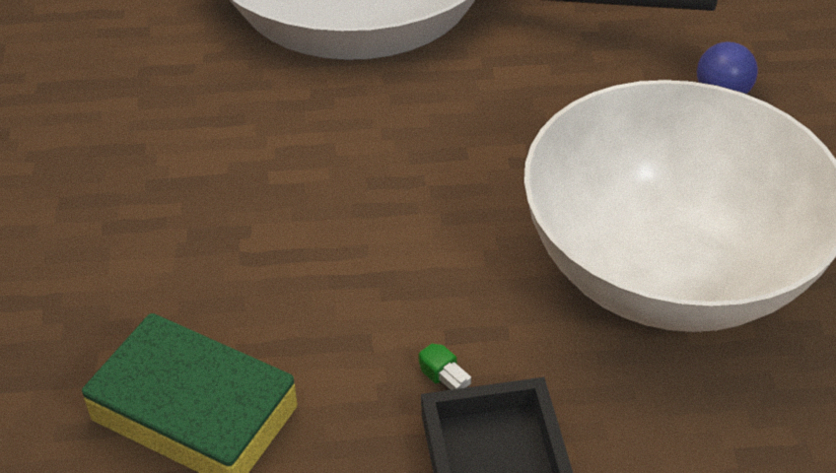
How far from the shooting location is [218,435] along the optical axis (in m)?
0.661

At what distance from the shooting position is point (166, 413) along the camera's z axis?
0.671 metres

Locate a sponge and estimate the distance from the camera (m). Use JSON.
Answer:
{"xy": [190, 397], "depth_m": 0.678}

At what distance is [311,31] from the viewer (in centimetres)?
88.9

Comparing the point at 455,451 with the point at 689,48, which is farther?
the point at 689,48

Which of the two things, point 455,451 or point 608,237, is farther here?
point 608,237

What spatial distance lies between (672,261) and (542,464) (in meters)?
0.178

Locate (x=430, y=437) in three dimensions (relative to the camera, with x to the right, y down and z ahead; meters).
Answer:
(0.007, 0.110, 0.670)

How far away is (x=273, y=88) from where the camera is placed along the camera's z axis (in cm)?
90.8

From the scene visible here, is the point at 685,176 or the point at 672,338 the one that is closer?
the point at 672,338

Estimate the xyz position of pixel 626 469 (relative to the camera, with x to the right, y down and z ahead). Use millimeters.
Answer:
(116, 130, 678)

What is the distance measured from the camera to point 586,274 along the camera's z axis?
686 mm

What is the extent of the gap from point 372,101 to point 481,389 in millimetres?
286

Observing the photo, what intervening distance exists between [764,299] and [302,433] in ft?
0.881

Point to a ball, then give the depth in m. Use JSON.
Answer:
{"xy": [728, 67], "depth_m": 0.865}

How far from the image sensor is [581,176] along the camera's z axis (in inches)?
31.42

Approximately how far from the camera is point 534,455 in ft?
2.235

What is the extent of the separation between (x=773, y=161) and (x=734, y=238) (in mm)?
55

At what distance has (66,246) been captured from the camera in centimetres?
79.7
